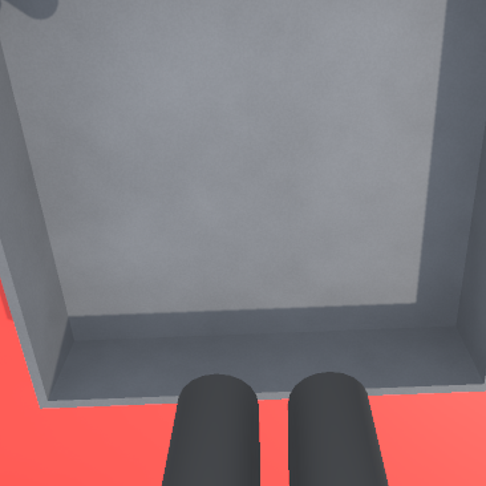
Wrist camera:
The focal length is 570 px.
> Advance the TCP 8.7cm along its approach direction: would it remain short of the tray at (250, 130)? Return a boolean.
True
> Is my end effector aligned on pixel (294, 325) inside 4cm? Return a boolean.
False
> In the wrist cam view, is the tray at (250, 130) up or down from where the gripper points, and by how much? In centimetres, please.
1.0cm up.
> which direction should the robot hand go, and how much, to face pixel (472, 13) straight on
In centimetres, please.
6.4cm to the right and 4.8cm up.
